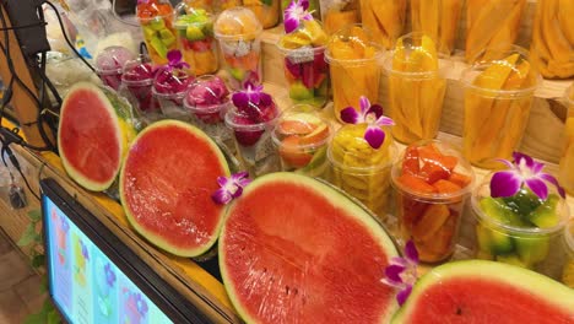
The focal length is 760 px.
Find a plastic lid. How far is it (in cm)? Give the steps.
Position in the image: (432, 172)
Edges: (393, 166), (474, 178)
Size in the image = √((474 - 393)² + (178 - 166)²) = 82 px
True size ≈ 10.1 cm
Distance = focal length × true size / size in the image = 760 × 10.1 / 82 = 93.6 cm
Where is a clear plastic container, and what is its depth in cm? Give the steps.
Position in the image: (497, 106)
Edges: (481, 167), (513, 47)
Size in the image = √((513 - 481)² + (167 - 47)²) = 124 px
True size ≈ 16.2 cm
Distance = focal length × true size / size in the image = 760 × 16.2 / 124 = 99.3 cm
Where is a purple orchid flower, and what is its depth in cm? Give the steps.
Position in the image: (523, 178)
Edges: (492, 177), (557, 181)
Size in the image = √((557 - 492)² + (181 - 177)²) = 65 px
True size ≈ 7.0 cm
Distance = focal length × true size / size in the image = 760 × 7.0 / 65 = 81.8 cm
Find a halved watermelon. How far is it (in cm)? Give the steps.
Position in the image: (173, 187)
Edges: (163, 120), (184, 255)
Size in the image = √((184 - 163)² + (255 - 120)²) = 137 px
True size ≈ 19.6 cm
Distance = focal length × true size / size in the image = 760 × 19.6 / 137 = 108.7 cm
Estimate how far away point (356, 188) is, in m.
1.002
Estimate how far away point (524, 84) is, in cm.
97.0
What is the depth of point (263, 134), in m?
1.101
